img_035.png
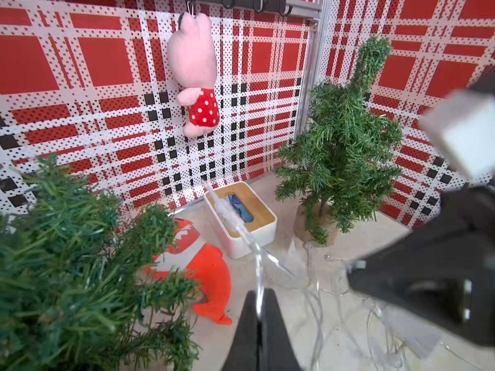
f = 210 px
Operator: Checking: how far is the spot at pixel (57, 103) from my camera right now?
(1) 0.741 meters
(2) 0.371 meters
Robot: 2
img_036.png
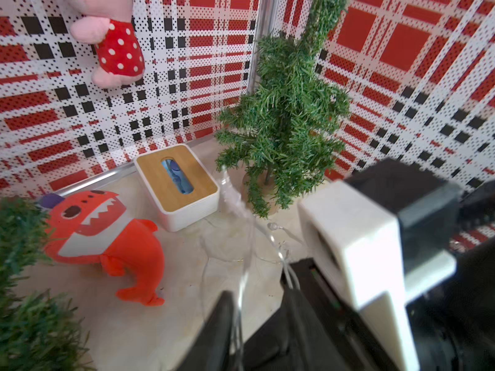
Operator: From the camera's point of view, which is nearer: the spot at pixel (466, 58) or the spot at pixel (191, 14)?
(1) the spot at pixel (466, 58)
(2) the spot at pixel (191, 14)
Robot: 1
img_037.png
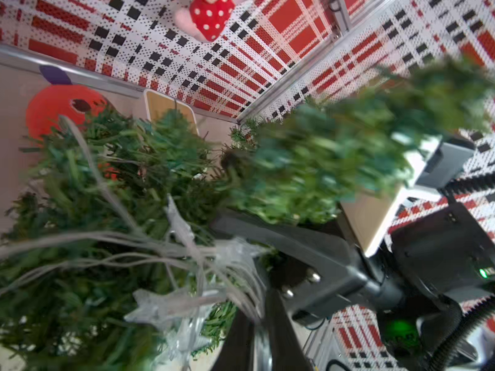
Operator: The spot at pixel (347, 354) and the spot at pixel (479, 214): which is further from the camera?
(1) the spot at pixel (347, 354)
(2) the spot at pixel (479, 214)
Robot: 1
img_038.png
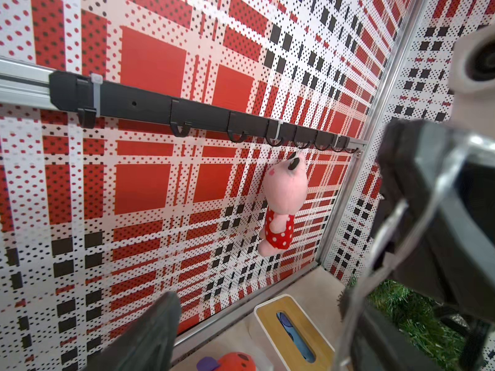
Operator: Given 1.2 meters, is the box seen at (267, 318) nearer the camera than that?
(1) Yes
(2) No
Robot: 1
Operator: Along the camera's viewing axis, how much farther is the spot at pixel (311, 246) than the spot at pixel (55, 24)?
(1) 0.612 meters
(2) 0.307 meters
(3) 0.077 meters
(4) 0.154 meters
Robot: 1
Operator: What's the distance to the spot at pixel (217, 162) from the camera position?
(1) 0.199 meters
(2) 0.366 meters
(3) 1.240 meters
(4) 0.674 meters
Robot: 2
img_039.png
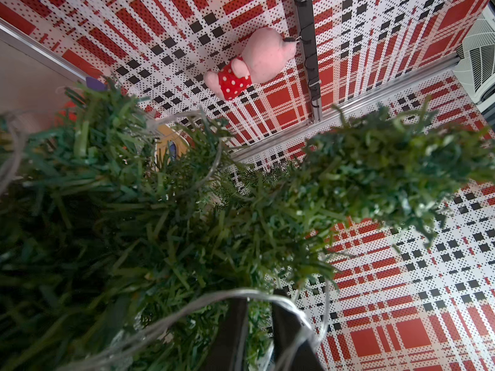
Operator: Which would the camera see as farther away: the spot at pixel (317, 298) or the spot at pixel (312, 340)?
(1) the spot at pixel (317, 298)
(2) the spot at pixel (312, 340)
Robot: 1
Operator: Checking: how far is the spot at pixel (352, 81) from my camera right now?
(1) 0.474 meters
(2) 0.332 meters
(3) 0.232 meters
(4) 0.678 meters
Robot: 4
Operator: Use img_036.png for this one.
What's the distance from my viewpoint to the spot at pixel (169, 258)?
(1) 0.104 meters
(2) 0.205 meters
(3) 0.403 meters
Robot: 3
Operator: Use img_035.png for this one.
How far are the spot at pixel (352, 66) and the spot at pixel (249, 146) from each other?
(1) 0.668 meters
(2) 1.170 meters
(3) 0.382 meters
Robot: 3
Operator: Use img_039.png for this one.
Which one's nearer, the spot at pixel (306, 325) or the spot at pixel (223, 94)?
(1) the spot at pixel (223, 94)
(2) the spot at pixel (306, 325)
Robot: 2
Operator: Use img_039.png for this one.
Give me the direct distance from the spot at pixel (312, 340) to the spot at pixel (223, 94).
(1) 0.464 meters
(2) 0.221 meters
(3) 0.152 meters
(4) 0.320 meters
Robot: 1
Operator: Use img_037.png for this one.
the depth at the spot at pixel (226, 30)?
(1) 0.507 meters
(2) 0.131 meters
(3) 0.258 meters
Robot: 1
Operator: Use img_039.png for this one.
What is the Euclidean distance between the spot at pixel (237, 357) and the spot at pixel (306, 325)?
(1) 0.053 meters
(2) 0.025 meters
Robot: 2
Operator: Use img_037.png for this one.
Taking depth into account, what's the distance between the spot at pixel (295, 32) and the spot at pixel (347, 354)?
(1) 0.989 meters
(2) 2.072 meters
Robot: 1
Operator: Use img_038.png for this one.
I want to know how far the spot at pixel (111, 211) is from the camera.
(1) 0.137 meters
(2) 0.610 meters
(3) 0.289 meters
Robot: 3
